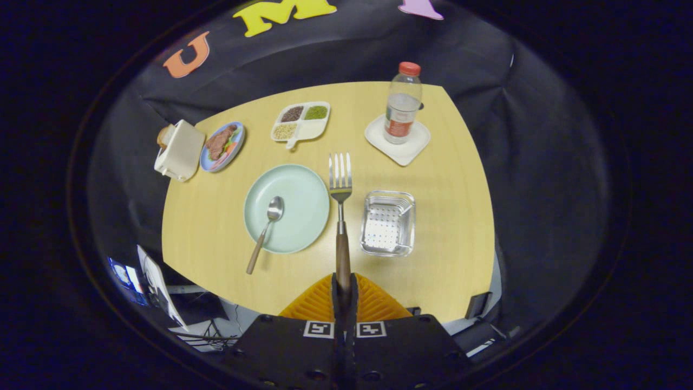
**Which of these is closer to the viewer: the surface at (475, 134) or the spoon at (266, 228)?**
The spoon at (266, 228) is closer to the camera.

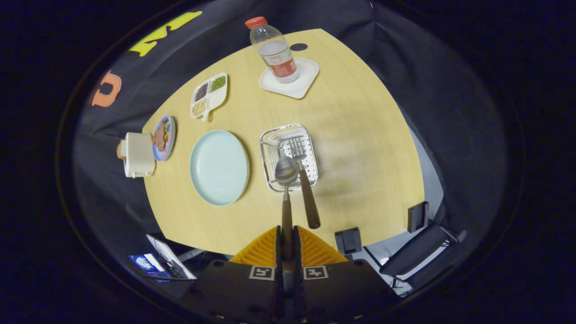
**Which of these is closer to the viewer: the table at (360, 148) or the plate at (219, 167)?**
The table is closer to the camera.

